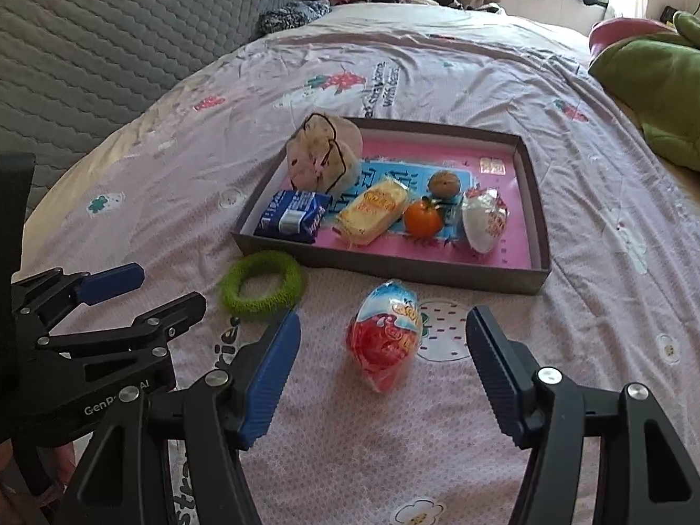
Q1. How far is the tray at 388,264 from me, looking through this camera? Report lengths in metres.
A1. approx. 0.271 metres

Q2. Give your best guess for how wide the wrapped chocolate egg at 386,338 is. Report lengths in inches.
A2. approx. 1.8 inches

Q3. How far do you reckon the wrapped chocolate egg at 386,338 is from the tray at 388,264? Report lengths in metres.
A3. approx. 0.091 metres

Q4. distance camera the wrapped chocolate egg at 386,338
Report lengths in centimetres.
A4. approx. 18.9 centimetres

